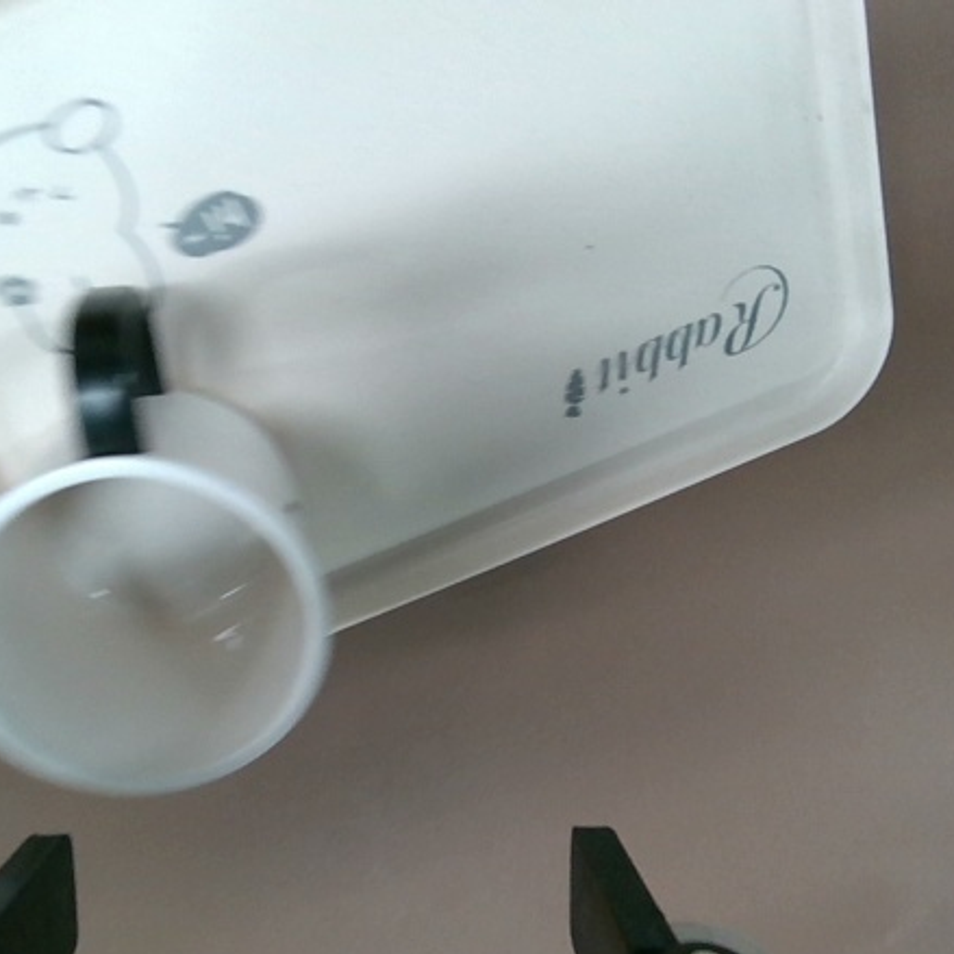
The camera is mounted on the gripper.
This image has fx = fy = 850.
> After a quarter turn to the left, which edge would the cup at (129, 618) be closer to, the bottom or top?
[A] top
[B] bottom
B
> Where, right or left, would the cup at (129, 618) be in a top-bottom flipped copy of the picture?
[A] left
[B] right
A
